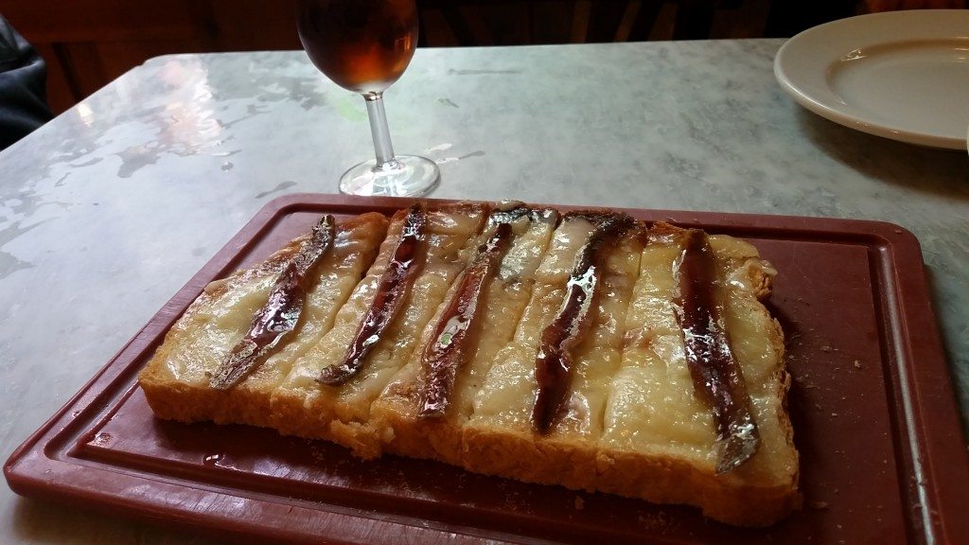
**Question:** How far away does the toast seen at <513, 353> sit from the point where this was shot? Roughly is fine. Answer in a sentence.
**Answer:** The toast seen at <513, 353> sits 37 cm from the camera.

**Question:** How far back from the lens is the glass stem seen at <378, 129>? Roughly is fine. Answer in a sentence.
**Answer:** The glass stem seen at <378, 129> has a depth from the camera of 53 cm.

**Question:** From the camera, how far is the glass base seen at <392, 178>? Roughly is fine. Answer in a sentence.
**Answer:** The distance between the lens and the glass base seen at <392, 178> is 54 cm.

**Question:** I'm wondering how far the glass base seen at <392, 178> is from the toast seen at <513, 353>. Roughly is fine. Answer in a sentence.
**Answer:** A straight line from the toast seen at <513, 353> to the glass base seen at <392, 178> would be 20 cm long.

